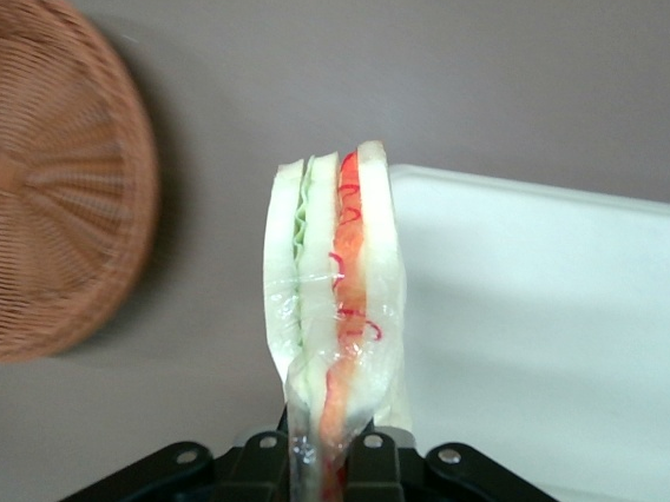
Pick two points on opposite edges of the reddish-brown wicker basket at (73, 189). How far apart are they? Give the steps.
True size ≈ 23.9 cm
Edge pixels: (73, 8), (73, 344)
Size in the image = 344 − 8 = 336 px
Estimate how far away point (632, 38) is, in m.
0.34
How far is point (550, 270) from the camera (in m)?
0.37
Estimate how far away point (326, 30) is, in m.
0.35
